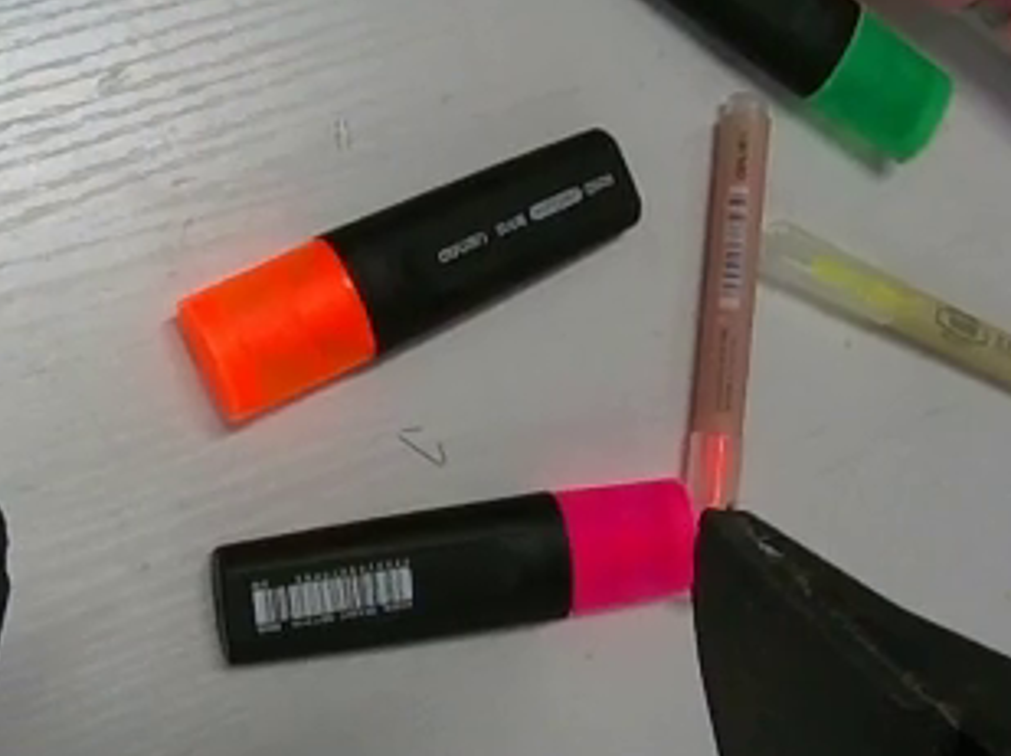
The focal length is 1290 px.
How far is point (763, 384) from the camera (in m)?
0.31
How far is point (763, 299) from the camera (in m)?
0.31
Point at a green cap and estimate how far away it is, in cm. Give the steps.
Location: (888, 99)
Edge pixels: (855, 138), (913, 50)
Apparent size = √((913 − 855)² + (138 − 50)²) = 105 px
Real size ≈ 2.4 cm
Distance = focal length × real size ÷ apparent size = 1290 × 2.4 ÷ 105 = 29.5 cm
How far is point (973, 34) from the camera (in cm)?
33.5
